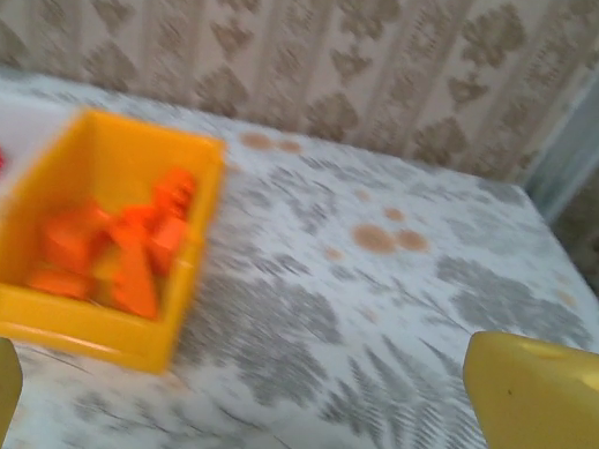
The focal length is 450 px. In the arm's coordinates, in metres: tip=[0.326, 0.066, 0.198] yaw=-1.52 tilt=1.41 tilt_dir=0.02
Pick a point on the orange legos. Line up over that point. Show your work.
Orange legos: at (134, 269)
Going straight down, the gripper lands: below the image
Gap right in the image ≈ -0.045 m
Gap up in the image ≈ 0.157 m
Image right, in the arm's axes = (cos(yaw), sin(yaw)) = (cos(-1.52), sin(-1.52)) = (0.051, -0.999)
Image up, in the arm's axes = (-sin(yaw), cos(yaw)) = (0.999, 0.051)
Move = gap right · image right + gap up · image up = -0.045 · (0.051, -0.999) + 0.157 · (0.999, 0.051) = (0.155, 0.053) m
Goal = tip + move = (0.326, 0.066) + (0.155, 0.053) = (0.481, 0.119) m
Distance to move = √(0.155² + 0.053²) = 0.164 m
Lined up before the move (within 0.02 m)? 0.164 ≥ 0.02, so no
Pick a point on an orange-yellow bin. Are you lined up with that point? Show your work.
Orange-yellow bin: at (73, 330)
Going straight down, the gripper lands: below the image
Gap right in the image ≈ -0.070 m
Gap up in the image ≈ 0.104 m
Image right, in the arm's axes = (cos(yaw), sin(yaw)) = (cos(-1.52), sin(-1.52)) = (0.051, -0.999)
Image up, in the arm's axes = (-sin(yaw), cos(yaw)) = (0.999, 0.051)
Move = gap right · image right + gap up · image up = -0.070 · (0.051, -0.999) + 0.104 · (0.999, 0.051) = (0.100, 0.075) m
Goal = tip + move = (0.326, 0.066) + (0.100, 0.075) = (0.426, 0.141) m
Distance to move = √(0.100² + 0.075²) = 0.125 m
Lined up (within 0.02 m)? 0.125 ≥ 0.02, so no
